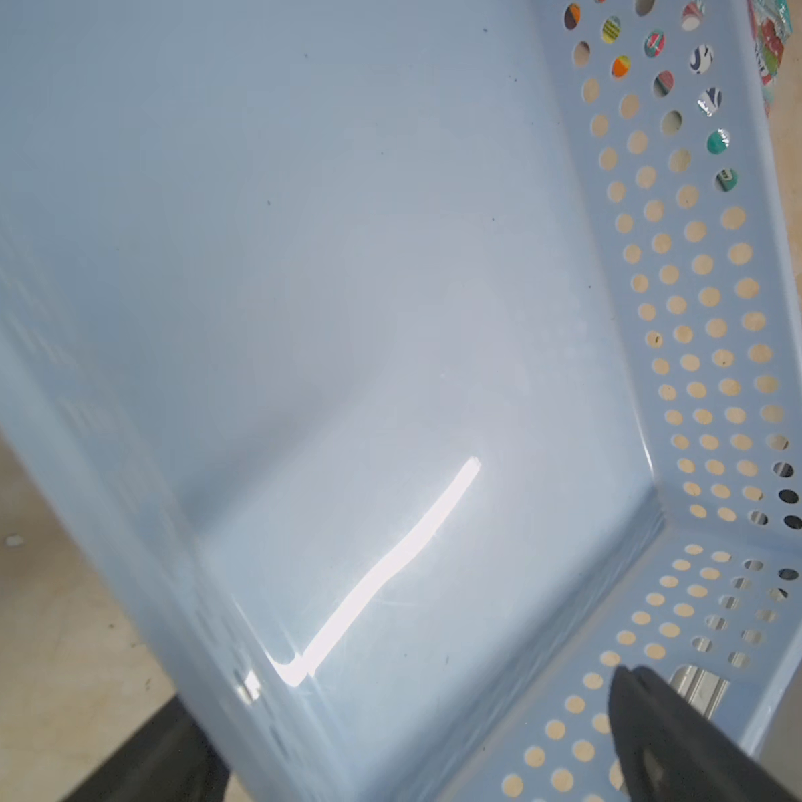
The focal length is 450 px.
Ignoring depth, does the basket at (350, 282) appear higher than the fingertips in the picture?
Yes.
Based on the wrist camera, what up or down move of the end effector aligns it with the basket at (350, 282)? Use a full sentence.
On the wrist cam picture, the basket is away from where the fingers aim, vertically, by 5.8 cm up.
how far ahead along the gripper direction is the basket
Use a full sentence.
The gripper's remaining advance to be level with the basket is 10.3 cm.
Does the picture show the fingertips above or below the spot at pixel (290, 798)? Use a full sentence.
The fingertips appear above the spot at pixel (290, 798) in the picture.
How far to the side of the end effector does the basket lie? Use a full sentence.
To be in line with the basket, the fingertips should slide 2.2 cm left.
